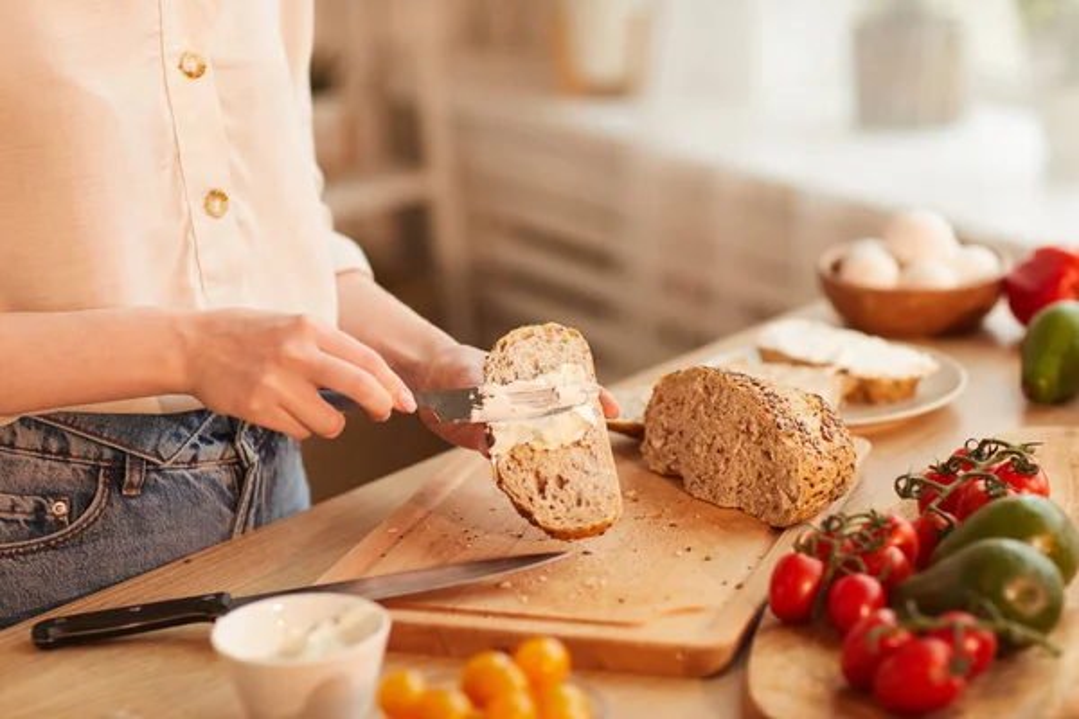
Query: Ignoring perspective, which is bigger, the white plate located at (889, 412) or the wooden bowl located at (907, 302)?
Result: The white plate.
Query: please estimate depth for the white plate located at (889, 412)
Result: 1.73 metres.
